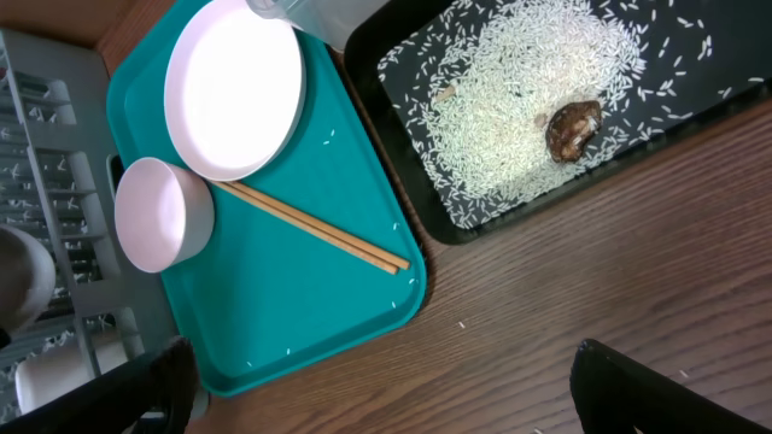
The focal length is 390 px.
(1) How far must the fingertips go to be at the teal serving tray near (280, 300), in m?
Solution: Estimated at 0.318 m.
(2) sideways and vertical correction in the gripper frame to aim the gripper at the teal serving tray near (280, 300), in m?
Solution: Move 0.104 m to the left and 0.169 m down.
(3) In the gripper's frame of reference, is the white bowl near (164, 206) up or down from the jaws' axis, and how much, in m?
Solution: For the arm to point straight at the white bowl near (164, 206), its up/down shift in the gripper's frame is 0.103 m down.
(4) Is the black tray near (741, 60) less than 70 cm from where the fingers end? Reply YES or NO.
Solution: YES
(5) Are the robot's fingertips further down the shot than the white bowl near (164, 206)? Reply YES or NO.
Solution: YES.
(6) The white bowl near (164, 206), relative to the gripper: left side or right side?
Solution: Left, judging by the image.
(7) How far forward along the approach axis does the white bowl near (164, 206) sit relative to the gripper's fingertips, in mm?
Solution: 333 mm.
